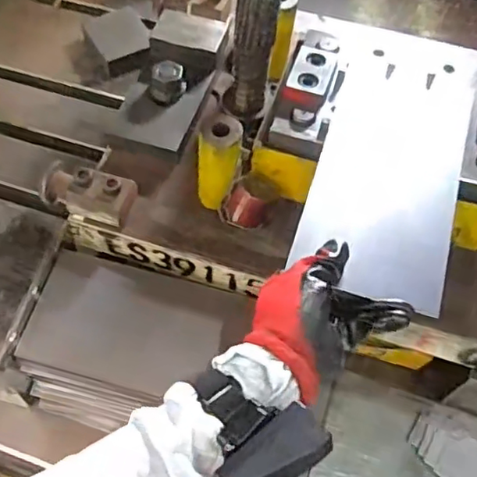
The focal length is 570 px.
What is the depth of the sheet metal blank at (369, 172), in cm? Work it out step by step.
Endpoints: (439, 69), (369, 296)
True size ≈ 21.1 cm
Size in the image = √((439 − 369)² + (296 − 69)²) = 238 px
Distance from the camera = focal length × true size ÷ size in the image = 570 × 21.1 ÷ 238 = 50.5 cm
